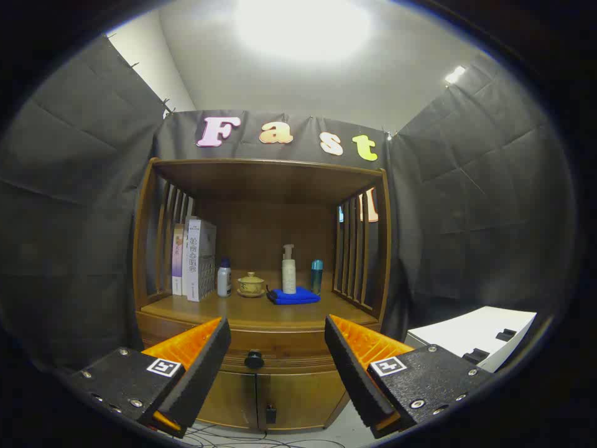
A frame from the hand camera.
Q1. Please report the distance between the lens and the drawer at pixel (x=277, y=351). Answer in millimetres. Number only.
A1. 331

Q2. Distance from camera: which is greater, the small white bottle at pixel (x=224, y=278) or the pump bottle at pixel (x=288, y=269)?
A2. pump bottle

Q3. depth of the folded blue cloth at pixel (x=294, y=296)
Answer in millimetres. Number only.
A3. 541

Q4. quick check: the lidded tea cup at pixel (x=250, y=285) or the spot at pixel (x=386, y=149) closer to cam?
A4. lidded tea cup at pixel (x=250, y=285)

